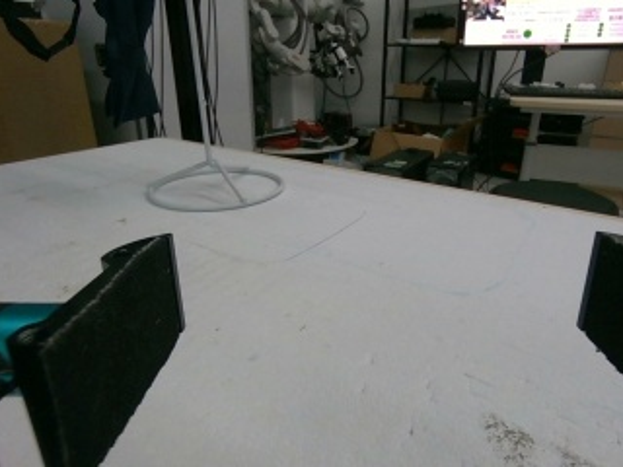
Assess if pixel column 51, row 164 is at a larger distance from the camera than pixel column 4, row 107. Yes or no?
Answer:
no
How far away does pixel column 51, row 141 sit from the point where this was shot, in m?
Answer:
1.80 metres
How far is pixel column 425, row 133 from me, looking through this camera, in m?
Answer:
2.71 metres
